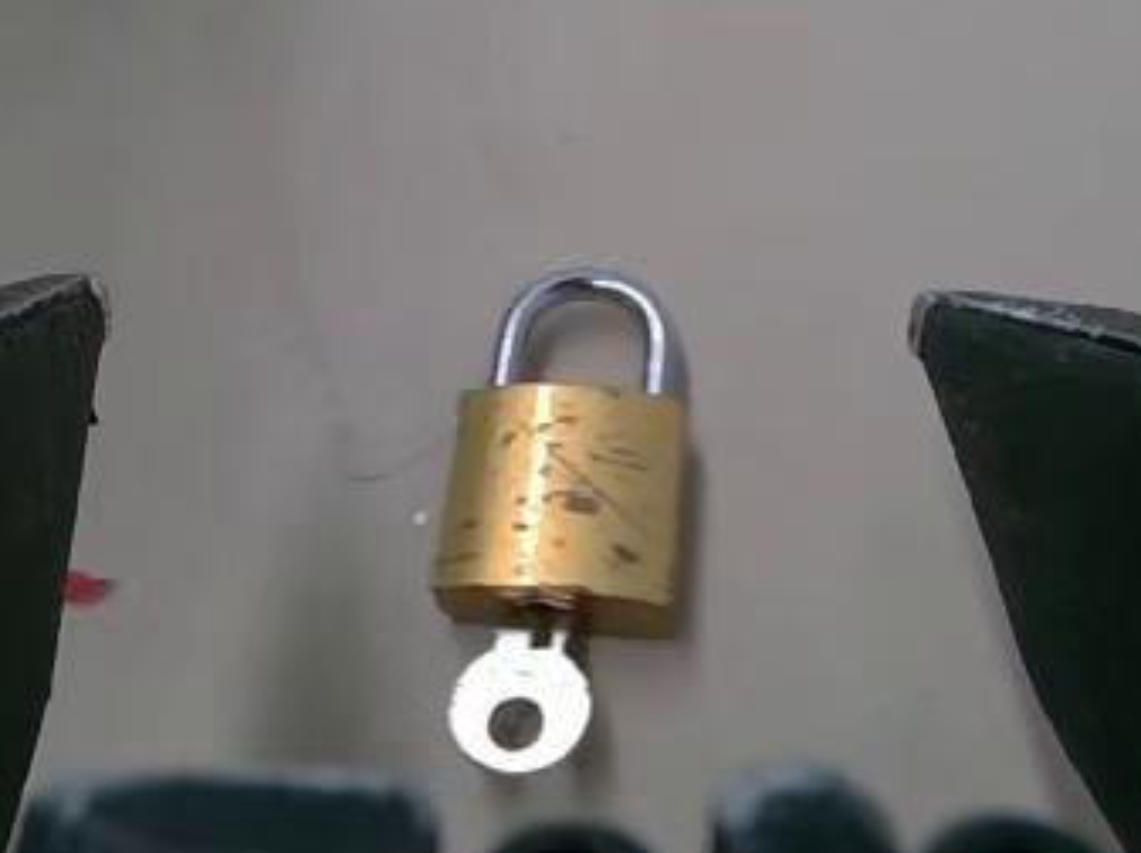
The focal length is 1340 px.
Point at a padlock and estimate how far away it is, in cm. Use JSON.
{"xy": [570, 472], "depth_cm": 11.8}
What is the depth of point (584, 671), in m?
0.116
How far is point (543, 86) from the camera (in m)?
0.160
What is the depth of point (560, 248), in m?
0.145
